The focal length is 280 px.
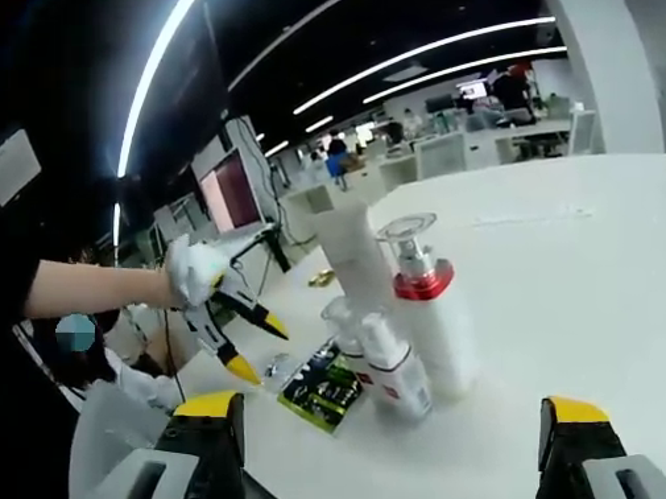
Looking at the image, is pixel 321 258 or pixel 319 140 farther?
pixel 319 140

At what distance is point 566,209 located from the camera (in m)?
0.417

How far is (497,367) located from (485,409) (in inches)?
1.98

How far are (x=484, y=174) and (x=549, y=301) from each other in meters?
0.784

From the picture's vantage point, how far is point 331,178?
10.010 feet

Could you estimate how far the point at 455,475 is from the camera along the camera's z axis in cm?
14.3

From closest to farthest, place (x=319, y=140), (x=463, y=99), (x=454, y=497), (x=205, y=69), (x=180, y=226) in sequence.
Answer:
1. (x=454, y=497)
2. (x=205, y=69)
3. (x=463, y=99)
4. (x=180, y=226)
5. (x=319, y=140)

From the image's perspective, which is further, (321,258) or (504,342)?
(321,258)

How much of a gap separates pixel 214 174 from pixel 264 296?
44.9 cm

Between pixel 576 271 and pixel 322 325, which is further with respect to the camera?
pixel 322 325

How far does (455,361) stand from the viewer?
0.191 meters

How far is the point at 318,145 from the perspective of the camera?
517.0cm

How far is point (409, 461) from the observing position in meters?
0.175

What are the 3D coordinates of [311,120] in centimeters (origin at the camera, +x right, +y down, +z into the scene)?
(-49.1, -249.3, 500.7)

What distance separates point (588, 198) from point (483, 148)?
6.281 feet

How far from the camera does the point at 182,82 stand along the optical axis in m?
0.595

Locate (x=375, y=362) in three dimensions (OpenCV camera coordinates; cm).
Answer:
(2.9, 8.2, 18.9)

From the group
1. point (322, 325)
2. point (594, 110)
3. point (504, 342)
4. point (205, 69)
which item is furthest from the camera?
point (594, 110)

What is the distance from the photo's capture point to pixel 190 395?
1.331 feet

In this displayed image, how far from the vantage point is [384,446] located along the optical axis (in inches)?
7.83

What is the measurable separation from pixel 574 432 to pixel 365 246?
0.582 ft

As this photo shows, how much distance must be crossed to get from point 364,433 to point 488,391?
125mm

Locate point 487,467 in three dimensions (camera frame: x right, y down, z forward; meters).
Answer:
(0.107, 0.165, 0.135)
